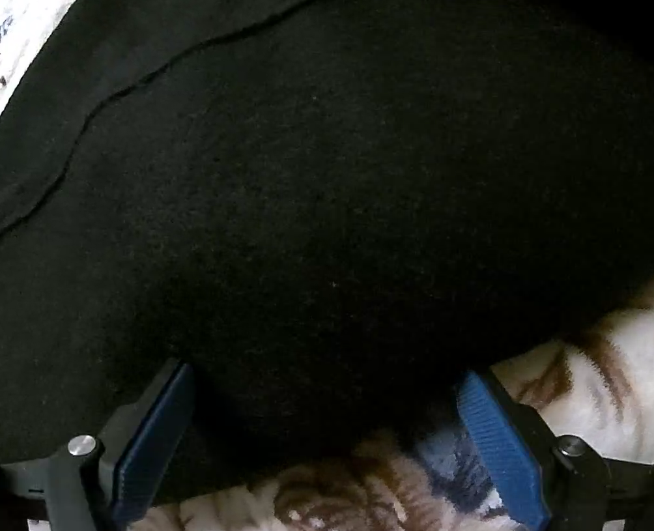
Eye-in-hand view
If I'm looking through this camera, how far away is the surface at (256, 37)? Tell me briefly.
Looks like 5.4 inches.
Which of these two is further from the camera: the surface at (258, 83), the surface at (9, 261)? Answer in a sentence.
It would be the surface at (9, 261).
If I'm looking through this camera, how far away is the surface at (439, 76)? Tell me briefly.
Looks like 4.7 inches.
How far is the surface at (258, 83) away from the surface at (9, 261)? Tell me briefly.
~6.5 inches
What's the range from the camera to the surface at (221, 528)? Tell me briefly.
5.6 inches or so.
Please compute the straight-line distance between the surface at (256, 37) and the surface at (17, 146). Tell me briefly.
About 6.3 inches apart.
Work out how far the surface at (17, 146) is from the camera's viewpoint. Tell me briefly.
Depth: 6.9 inches.
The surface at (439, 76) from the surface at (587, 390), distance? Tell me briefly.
Around 4.5 inches.
